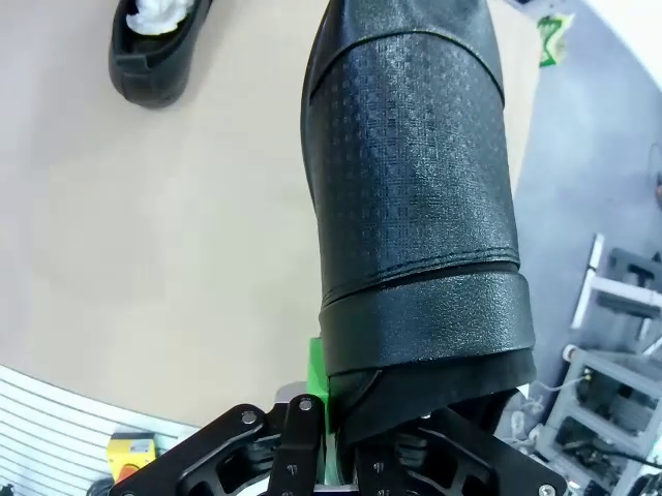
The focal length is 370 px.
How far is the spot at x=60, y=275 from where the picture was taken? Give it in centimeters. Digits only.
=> 30.1
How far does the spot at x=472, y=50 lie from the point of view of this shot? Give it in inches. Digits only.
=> 4.1
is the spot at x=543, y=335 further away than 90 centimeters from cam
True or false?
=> True
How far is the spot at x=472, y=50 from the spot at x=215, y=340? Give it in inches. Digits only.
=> 13.0
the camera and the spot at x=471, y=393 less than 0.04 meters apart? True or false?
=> False
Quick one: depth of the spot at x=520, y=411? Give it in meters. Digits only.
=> 1.680
